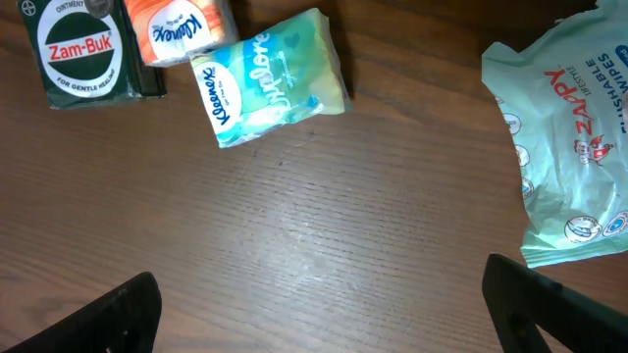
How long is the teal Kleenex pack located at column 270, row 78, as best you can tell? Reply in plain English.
End to end, the teal Kleenex pack located at column 270, row 78 spans about 0.074 m.
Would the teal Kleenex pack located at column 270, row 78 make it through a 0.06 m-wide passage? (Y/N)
Y
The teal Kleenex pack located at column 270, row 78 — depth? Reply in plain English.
The teal Kleenex pack located at column 270, row 78 has a depth from the camera of 0.154 m.
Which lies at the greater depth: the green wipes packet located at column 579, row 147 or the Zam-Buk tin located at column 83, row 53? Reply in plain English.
Of the pair the green wipes packet located at column 579, row 147 and the Zam-Buk tin located at column 83, row 53, the one farther out is the Zam-Buk tin.
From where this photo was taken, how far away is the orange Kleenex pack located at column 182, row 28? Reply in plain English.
In camera coordinates, the orange Kleenex pack located at column 182, row 28 has a depth of 0.161 m.
